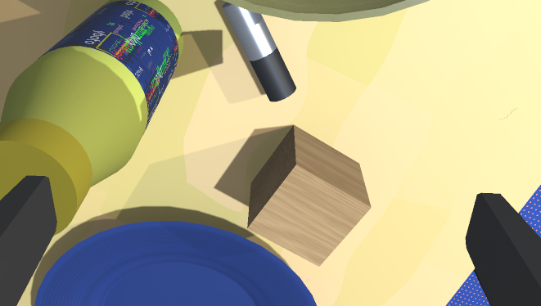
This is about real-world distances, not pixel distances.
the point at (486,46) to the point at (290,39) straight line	9.1 cm.
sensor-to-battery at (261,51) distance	24.5 cm.
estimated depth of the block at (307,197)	25.0 cm.
